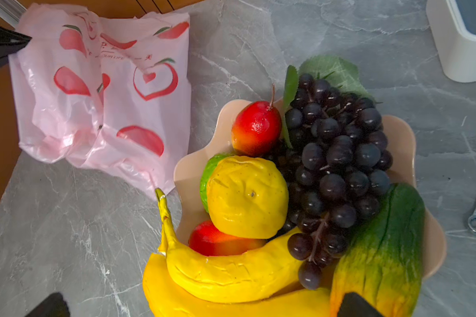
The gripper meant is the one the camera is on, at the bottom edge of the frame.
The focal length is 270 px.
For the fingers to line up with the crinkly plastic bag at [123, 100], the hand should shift 11.4 centimetres to the left.
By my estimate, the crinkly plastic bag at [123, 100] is 38.1 centimetres from the camera.
